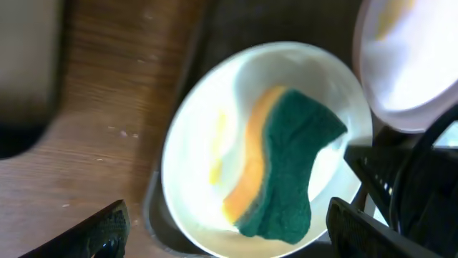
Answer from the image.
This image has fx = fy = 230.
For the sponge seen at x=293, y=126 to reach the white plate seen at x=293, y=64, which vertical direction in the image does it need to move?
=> up
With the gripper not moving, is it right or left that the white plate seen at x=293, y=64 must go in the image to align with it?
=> left
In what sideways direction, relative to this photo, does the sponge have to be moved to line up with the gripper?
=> left
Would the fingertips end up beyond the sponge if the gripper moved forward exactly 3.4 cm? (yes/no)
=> No
